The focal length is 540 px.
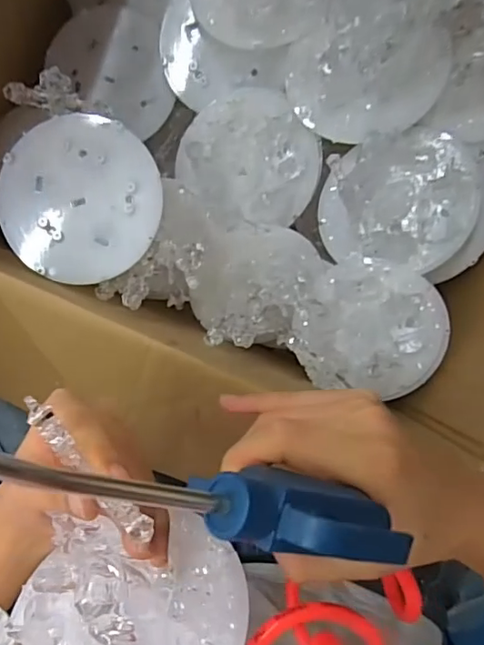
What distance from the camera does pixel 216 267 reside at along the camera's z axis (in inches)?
21.25

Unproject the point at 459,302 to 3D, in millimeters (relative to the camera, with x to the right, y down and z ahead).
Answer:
(198, -12, 569)

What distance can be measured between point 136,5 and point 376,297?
0.359m

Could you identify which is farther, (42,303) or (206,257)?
(206,257)

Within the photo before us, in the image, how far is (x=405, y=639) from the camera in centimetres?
46.2

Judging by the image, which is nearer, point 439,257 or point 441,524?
point 441,524

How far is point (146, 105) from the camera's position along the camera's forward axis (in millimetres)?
559

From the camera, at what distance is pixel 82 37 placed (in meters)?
0.543

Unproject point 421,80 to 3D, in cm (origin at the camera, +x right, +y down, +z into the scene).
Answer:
(13.8, -19.2, 51.3)

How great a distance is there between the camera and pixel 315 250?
21.75 inches

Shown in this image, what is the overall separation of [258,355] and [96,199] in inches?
8.04

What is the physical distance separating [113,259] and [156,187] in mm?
65

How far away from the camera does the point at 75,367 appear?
1.353 feet

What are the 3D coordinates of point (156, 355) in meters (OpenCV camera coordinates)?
(-0.066, 0.026, 0.390)

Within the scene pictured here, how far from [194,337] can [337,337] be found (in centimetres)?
13.7

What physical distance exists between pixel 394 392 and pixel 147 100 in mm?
372

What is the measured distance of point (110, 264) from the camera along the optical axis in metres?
0.438

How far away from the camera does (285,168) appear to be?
537 mm

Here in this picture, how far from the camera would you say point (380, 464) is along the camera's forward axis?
0.216m

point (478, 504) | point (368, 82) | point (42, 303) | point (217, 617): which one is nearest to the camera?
point (217, 617)

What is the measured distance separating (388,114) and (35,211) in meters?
0.307

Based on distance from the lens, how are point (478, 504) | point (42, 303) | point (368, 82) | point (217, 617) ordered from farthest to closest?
point (368, 82) → point (42, 303) → point (478, 504) → point (217, 617)

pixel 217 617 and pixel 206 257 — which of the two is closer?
pixel 217 617
